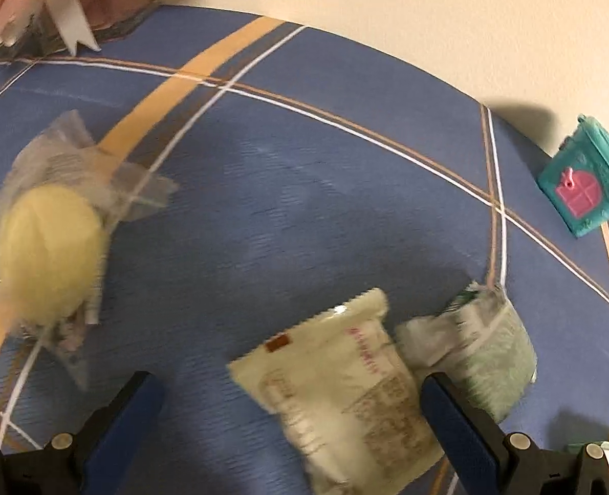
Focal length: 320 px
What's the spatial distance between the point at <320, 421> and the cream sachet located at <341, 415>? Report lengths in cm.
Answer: The point at <320, 421> and the cream sachet located at <341, 415> are 0.8 cm apart.
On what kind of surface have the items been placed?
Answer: A blue striped fabric surface
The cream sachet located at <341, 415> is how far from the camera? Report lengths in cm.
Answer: The distance from the camera to the cream sachet located at <341, 415> is 9.6 cm.
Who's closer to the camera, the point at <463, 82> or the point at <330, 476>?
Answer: Looking at the point at <463, 82> and the point at <330, 476>, the camera sits closer to the point at <330, 476>.
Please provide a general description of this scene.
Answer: Several small items, including a cream-coloured packet, a greenish packet and a rounded yellow item in clear plastic wrapping, lie on a blue fabric with white, orange and brown stripes. A small teal object with a pink panel is near the right edge, and a pale surface is visible in the background. Two dark gripper fingers extend into view from the bottom.
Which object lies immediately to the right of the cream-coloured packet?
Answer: A greenish packet lies immediately to the right of it.
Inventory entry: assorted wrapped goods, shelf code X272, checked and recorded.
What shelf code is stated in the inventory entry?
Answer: X272
